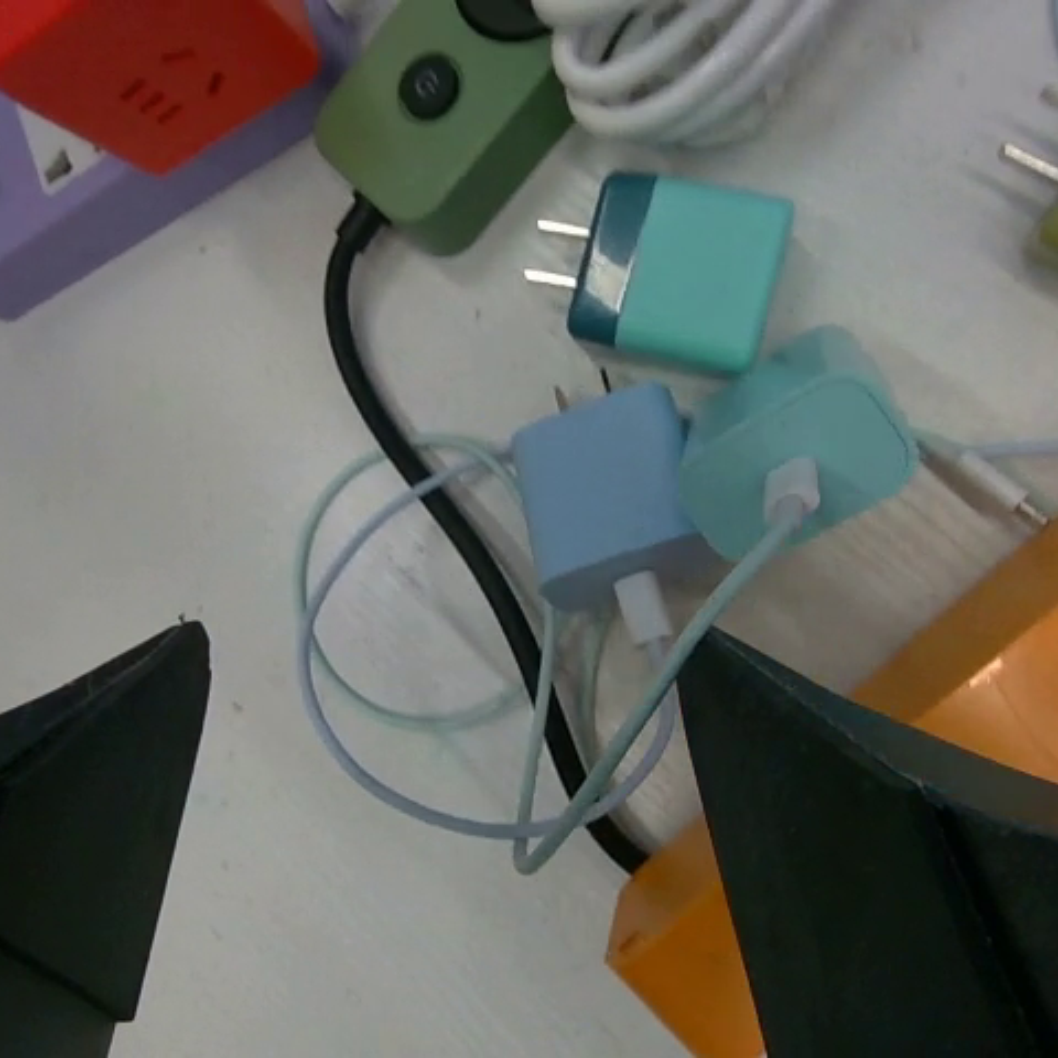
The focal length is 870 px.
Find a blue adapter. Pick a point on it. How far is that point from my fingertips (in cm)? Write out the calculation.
Where the fingertips would meet: pixel (441, 647), depth: about 14.9 cm
Blue adapter: pixel (609, 497), depth: about 20.2 cm
Ahead = object depth - fingertip depth = 20.2 - 14.9 = 5.3 cm
Right of the fingertips: about 3.8 cm
Down from the fingertips: about -2.9 cm
Straight-line distance = sqrt(ahead^2 + right^2 + down^2) = sqrt(5.3^2 + 3.8^2 + (-2.9)^2) = 7.1 cm
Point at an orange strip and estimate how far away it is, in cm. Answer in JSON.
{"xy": [1032, 688], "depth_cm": 15.5}
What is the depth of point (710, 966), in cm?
17.2
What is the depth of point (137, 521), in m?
0.285
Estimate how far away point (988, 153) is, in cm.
20.1
